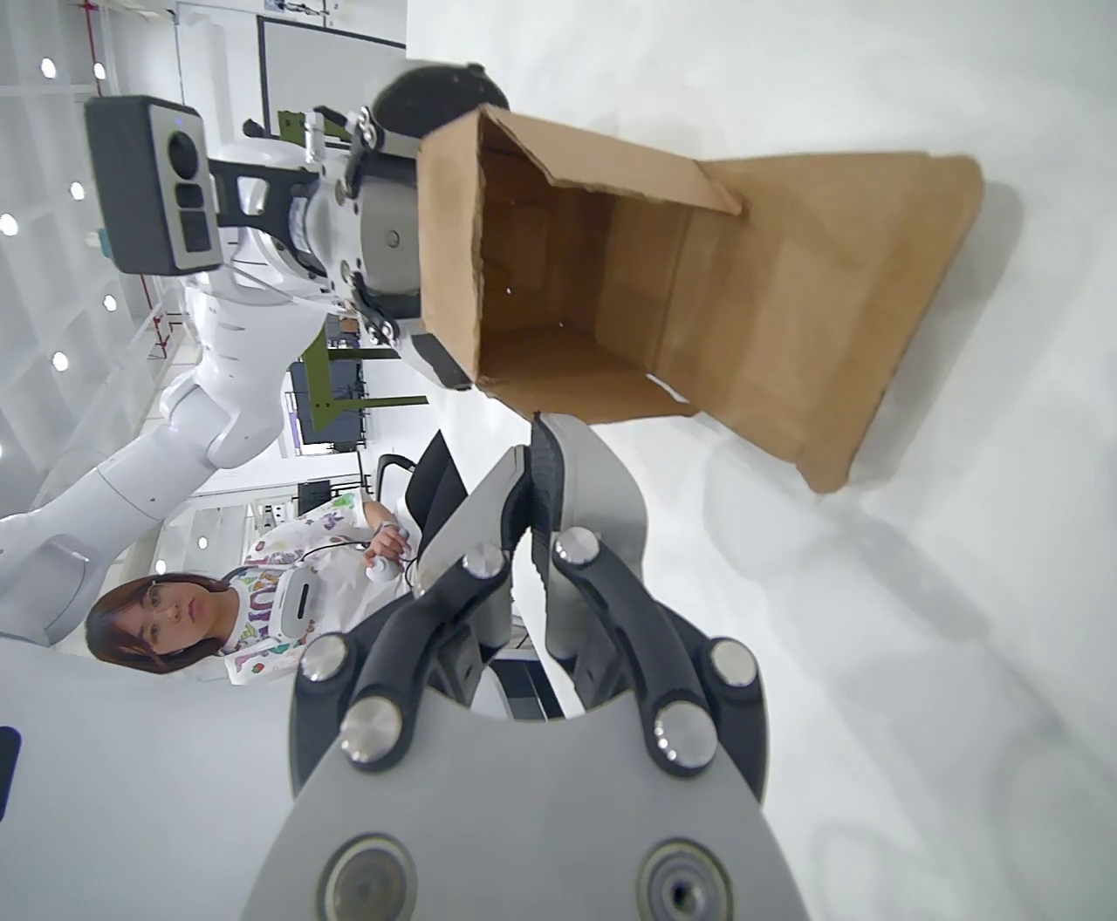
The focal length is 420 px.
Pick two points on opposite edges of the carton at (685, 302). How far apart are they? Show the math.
Real size ≈ 16.6 cm
Endpoints: (421, 275), (919, 326)
Size in the image = sqrt((919 - 421)^2 + (326 - 275)^2) = 501 px
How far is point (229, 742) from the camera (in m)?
0.36
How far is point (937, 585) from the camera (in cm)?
9.6
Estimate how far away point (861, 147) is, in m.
0.10
